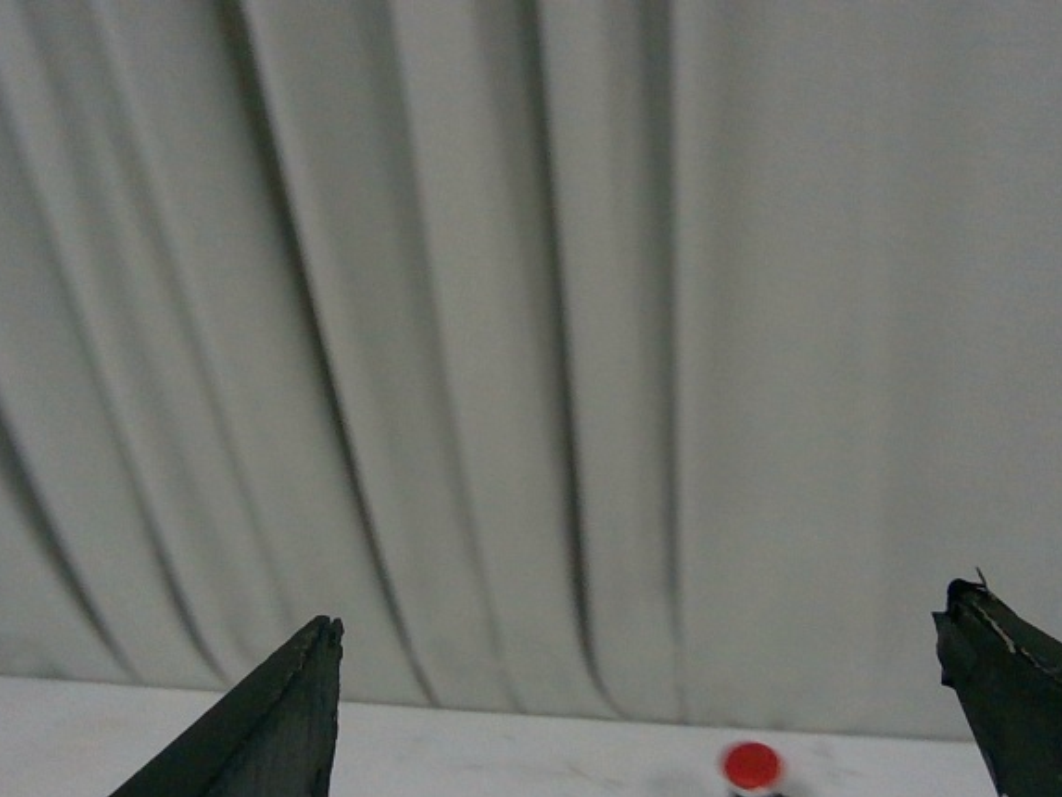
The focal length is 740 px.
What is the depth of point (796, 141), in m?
0.394
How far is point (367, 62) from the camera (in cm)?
44.1
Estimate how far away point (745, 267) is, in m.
0.425
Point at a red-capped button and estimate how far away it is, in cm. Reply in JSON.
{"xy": [755, 768], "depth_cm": 45.5}
